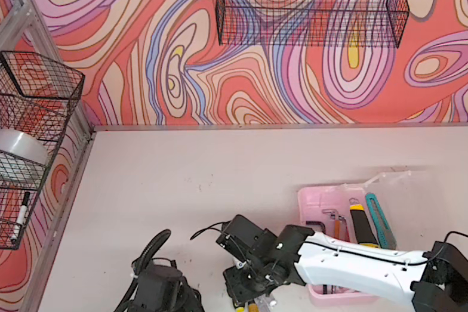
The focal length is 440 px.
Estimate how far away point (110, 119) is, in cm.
125.7
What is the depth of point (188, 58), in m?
1.116
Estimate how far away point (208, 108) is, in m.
1.236
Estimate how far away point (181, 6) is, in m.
1.012
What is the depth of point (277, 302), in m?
0.903
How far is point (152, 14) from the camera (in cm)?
102.3
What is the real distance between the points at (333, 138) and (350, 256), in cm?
72.9
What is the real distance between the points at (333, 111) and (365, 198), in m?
0.356
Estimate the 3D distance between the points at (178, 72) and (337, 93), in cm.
43.1
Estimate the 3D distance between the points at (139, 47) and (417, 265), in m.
0.870
